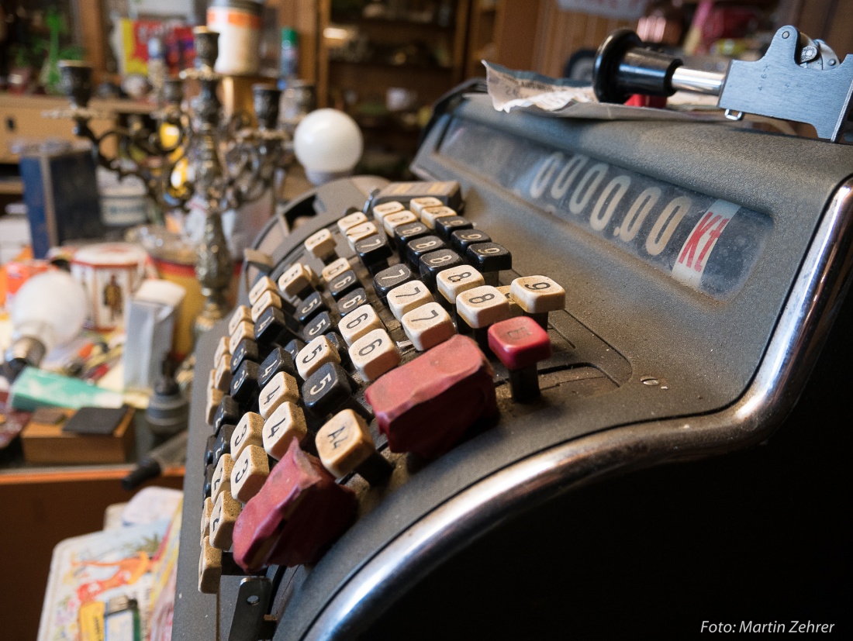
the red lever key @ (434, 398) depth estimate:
202 mm
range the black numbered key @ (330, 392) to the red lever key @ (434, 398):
41 mm
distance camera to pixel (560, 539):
205 mm
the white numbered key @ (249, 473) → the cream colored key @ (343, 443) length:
38 mm
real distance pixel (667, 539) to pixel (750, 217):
96 mm
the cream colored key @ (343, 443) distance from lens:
209 mm
